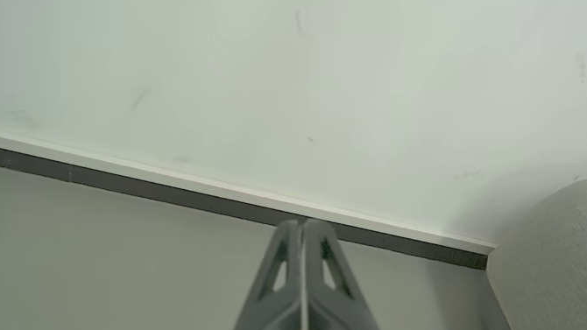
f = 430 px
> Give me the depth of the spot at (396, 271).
That's 82.7cm.
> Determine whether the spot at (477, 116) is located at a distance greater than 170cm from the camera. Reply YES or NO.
NO
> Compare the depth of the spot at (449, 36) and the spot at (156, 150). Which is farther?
The farther one is the spot at (156, 150).
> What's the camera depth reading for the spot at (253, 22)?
I'd say 62.9cm.
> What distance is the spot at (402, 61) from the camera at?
Estimated at 65.9cm.
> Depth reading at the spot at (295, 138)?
I'd estimate 73.3cm.
